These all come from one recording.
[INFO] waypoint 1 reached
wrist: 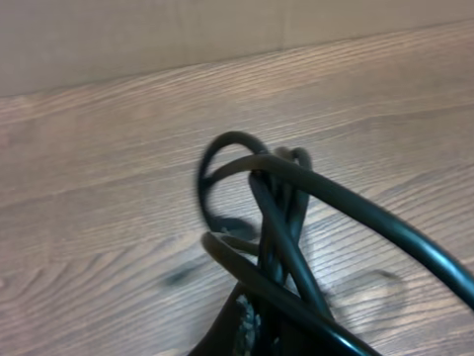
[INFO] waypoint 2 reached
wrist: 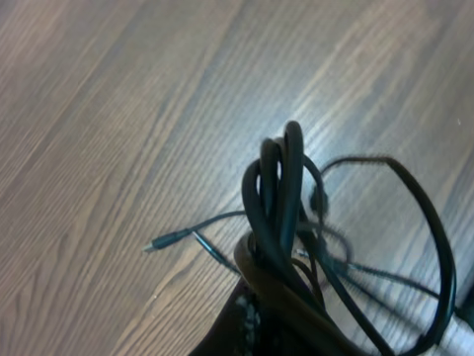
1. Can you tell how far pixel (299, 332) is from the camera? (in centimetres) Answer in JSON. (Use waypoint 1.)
{"result_cm": 6.2}
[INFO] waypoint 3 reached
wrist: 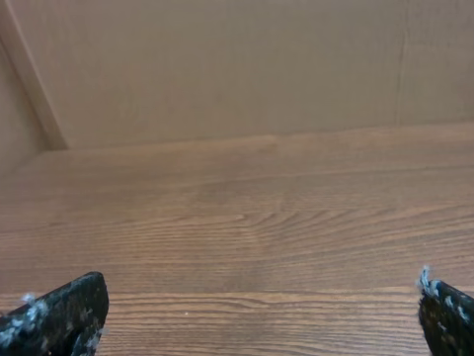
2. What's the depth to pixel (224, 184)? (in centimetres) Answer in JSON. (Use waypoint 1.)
{"result_cm": 41.6}
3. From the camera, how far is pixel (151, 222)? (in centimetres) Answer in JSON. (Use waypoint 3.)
{"result_cm": 43.2}
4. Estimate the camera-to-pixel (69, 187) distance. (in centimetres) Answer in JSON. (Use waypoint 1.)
{"result_cm": 42.3}
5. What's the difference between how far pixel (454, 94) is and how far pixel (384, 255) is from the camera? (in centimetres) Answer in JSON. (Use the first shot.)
{"result_cm": 9.4}
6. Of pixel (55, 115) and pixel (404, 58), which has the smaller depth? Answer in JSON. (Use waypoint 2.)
{"result": "pixel (404, 58)"}
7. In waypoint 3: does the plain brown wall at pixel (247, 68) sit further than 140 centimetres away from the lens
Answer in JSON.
{"result": false}
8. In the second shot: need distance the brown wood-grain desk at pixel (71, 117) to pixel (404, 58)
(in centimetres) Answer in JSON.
{"result_cm": 36.5}
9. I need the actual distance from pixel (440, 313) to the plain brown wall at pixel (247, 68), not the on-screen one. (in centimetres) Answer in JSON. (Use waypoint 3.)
{"result_cm": 54.6}
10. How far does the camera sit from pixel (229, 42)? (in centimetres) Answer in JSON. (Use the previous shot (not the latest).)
{"result_cm": 34.8}
